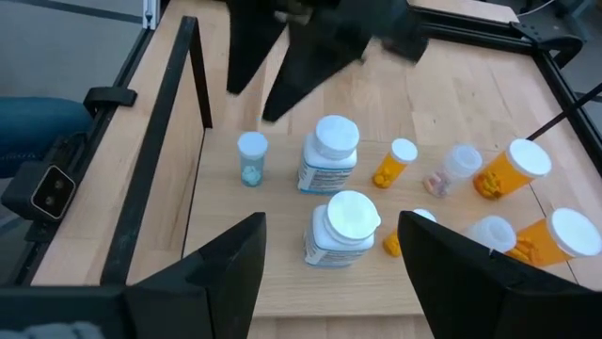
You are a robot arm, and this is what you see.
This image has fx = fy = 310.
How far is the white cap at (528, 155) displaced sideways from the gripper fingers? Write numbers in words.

Right by twenty-two centimetres.

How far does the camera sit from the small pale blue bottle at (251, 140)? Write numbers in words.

Twenty-seven centimetres.

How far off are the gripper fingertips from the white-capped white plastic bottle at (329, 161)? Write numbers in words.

Sixteen centimetres.

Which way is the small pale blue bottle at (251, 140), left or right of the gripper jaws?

Left.

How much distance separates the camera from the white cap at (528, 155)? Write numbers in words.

Thirty-one centimetres.

